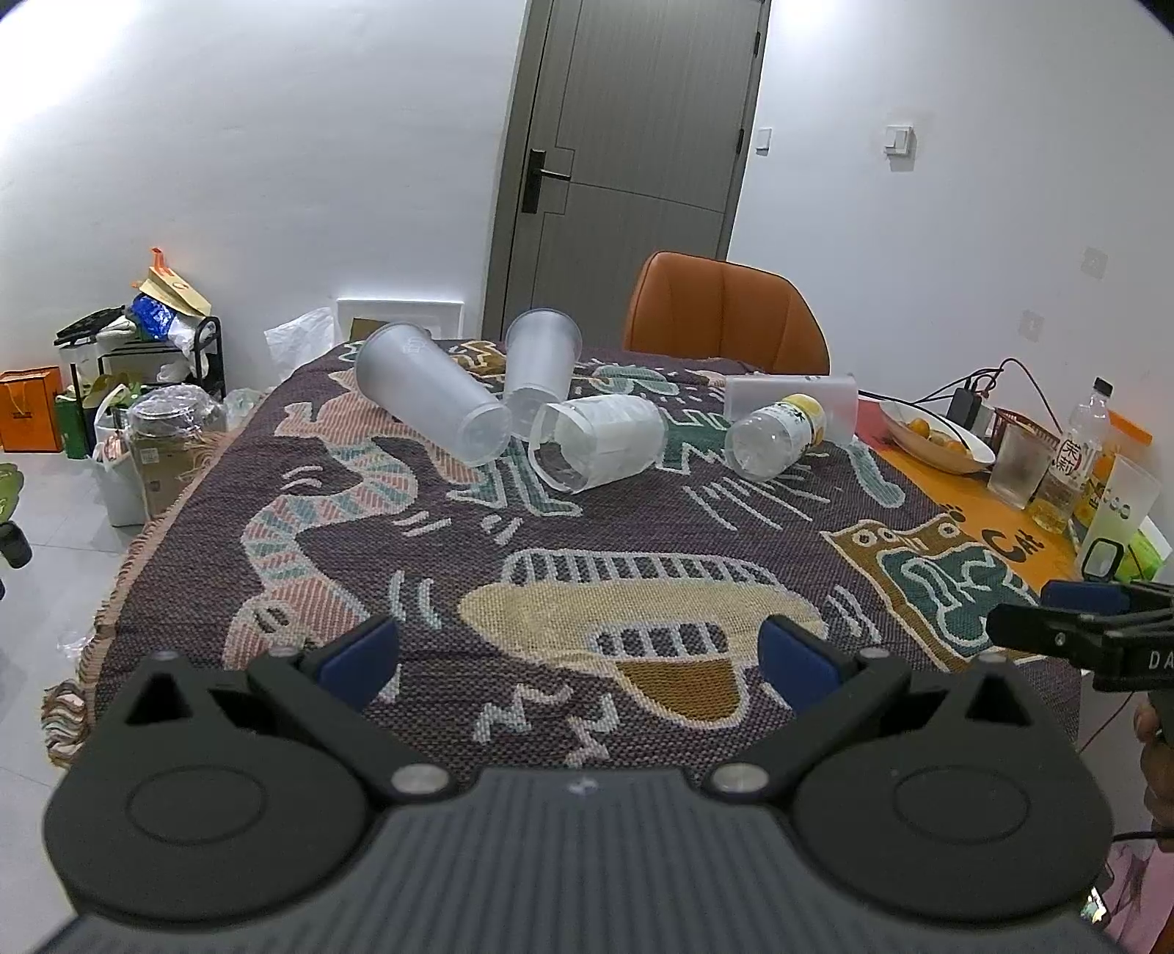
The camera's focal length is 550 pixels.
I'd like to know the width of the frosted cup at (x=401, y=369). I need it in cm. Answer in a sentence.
The real-world width of the frosted cup at (x=401, y=369) is close to 6.5 cm.
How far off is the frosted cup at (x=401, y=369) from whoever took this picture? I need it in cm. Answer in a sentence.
The range from the camera to the frosted cup at (x=401, y=369) is 43.8 cm.
